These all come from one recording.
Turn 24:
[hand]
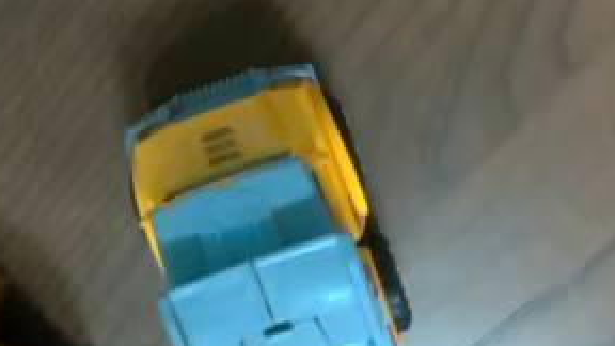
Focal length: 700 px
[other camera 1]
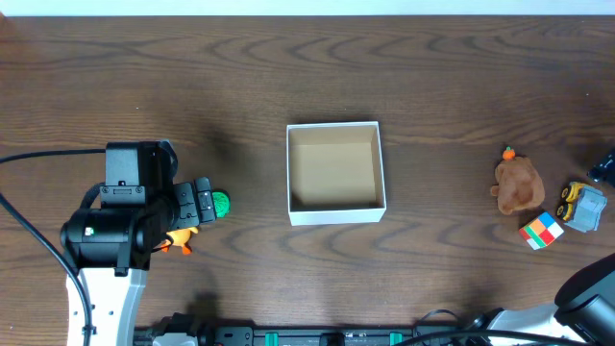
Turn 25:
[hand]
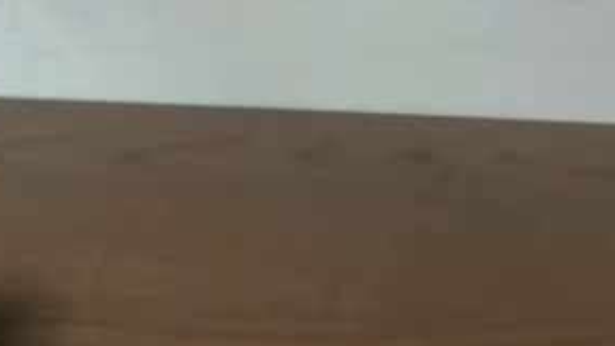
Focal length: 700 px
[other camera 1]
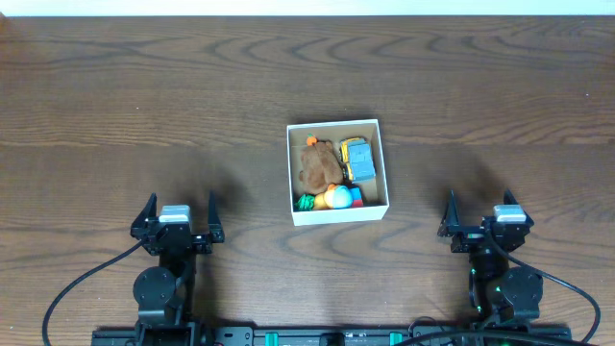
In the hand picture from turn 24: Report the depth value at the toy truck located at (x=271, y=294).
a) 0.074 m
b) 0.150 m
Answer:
b)
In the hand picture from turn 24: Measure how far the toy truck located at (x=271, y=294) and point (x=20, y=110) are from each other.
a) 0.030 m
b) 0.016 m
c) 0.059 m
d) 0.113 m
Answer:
d)
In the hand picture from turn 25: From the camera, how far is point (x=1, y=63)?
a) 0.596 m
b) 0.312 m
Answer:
a)
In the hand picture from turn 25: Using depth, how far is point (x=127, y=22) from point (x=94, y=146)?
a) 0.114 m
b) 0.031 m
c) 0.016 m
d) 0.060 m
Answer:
a)
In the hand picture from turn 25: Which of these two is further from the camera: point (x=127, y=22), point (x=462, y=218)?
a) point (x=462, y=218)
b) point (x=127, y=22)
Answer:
b)
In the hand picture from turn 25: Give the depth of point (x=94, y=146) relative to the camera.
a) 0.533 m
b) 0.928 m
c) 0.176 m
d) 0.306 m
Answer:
a)
